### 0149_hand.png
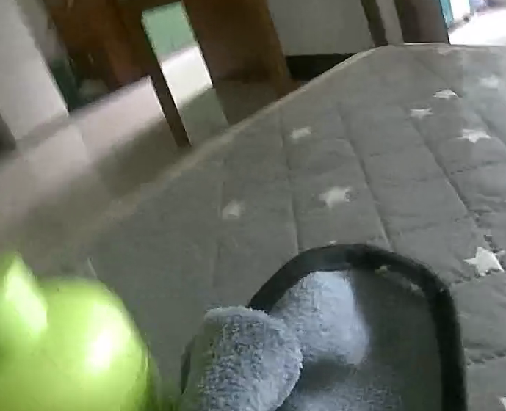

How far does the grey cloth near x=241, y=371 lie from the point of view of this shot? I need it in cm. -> About 12 cm
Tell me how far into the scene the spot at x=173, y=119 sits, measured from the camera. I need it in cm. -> About 269 cm
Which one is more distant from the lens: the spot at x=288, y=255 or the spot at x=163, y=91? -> The spot at x=163, y=91
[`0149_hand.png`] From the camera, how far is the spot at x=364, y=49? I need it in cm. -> About 246 cm
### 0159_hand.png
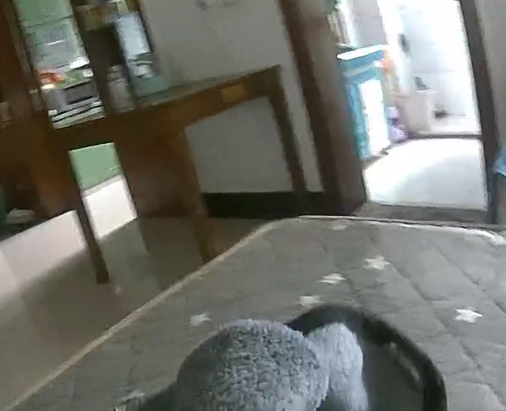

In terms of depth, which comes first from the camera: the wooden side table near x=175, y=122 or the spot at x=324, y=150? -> The wooden side table near x=175, y=122
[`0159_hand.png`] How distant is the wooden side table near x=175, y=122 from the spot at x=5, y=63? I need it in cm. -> About 255 cm
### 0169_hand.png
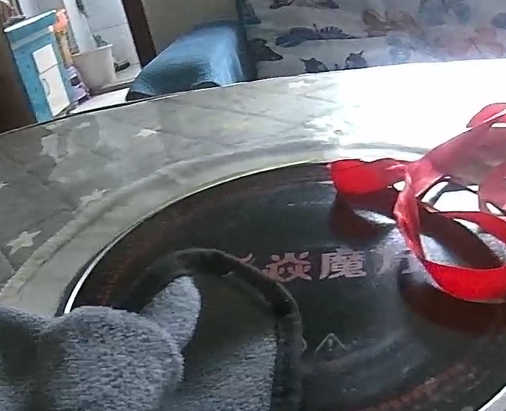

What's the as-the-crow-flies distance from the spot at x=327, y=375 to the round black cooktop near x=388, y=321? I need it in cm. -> About 4 cm
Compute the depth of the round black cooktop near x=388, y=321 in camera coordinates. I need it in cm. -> About 20 cm
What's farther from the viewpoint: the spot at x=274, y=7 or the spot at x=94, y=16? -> The spot at x=94, y=16
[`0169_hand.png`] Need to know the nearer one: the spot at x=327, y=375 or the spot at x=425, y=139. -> The spot at x=327, y=375
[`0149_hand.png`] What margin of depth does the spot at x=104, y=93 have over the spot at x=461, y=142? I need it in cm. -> About 362 cm
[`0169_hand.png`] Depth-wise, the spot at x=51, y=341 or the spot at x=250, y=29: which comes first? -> The spot at x=51, y=341
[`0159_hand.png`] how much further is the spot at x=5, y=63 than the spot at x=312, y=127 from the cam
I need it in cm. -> About 131 cm
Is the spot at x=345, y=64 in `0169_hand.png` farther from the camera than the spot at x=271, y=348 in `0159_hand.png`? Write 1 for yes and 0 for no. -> 1
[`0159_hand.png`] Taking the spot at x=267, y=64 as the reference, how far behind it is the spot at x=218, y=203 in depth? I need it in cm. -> About 44 cm
